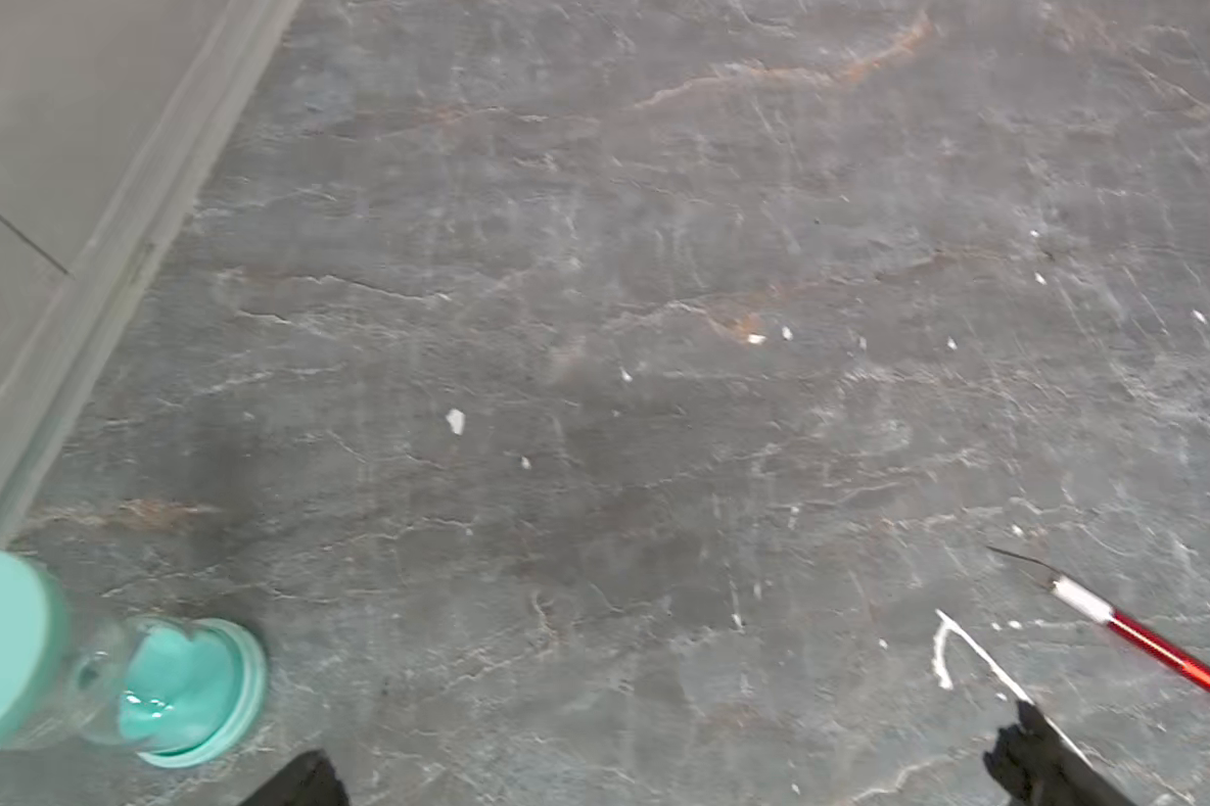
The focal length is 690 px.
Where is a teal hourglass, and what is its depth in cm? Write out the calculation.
Position in the image: (43, 667)
Edges: (39, 565), (43, 746)
Size in pixels = √((43 − 39)² + (746 − 565)²) = 181 px
True size ≈ 4.0 cm
Distance from the camera = focal length × true size / size in pixels = 690 × 4.0 / 181 = 15.2 cm
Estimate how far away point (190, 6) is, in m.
0.39
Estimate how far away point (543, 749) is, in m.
0.23
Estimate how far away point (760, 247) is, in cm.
31.9
